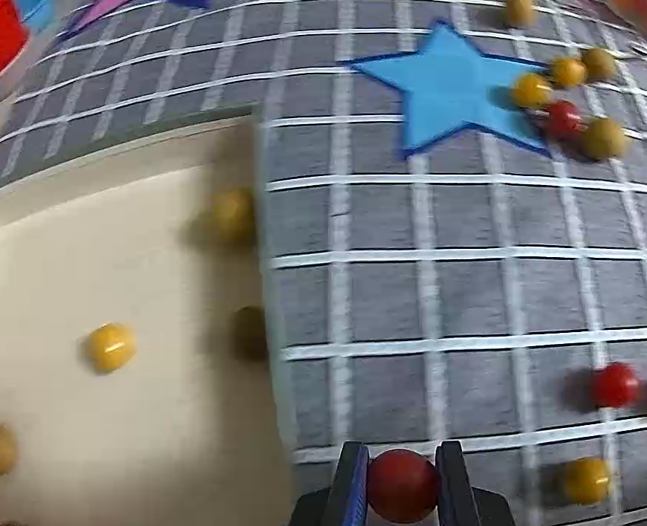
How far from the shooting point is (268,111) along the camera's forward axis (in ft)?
0.835

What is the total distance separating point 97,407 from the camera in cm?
18.6

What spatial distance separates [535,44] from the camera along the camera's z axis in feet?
0.885

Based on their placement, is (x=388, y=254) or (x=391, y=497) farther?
(x=388, y=254)

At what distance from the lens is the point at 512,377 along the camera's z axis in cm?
17.8

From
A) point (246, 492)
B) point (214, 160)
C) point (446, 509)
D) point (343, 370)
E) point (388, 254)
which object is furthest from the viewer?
point (214, 160)

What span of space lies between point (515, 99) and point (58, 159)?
25.7cm

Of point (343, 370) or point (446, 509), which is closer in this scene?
point (446, 509)

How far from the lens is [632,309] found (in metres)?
0.184

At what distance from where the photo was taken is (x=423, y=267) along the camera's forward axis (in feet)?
0.667

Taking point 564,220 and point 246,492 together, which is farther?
point 564,220

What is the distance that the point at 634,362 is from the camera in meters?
0.173

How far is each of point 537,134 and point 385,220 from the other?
0.106m

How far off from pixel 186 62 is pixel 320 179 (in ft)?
0.485

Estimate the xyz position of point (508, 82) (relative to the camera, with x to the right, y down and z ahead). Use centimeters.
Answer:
(10.8, -11.6, 25.3)

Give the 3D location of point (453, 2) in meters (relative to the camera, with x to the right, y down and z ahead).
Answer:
(0.086, -0.199, 0.294)

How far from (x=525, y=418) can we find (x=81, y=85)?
1.183 feet

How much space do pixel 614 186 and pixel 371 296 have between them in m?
0.151

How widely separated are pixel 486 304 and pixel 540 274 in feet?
0.105

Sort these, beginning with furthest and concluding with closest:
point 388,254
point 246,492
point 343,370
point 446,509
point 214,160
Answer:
point 214,160 → point 388,254 → point 343,370 → point 246,492 → point 446,509

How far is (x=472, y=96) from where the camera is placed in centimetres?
24.8

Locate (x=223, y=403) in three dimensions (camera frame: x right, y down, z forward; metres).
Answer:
(-0.043, 0.057, 0.182)

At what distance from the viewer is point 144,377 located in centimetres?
19.0
